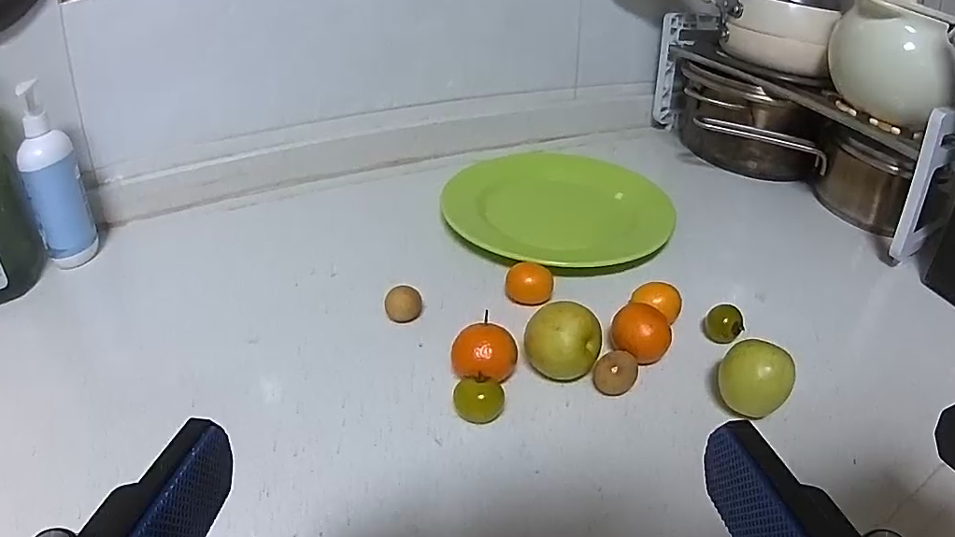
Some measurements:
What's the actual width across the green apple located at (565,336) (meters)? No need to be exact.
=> Best guess: 0.05 m.
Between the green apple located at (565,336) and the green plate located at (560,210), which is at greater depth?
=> The green plate is deeper.
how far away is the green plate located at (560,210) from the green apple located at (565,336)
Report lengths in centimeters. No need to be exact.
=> Estimated: 23 cm.
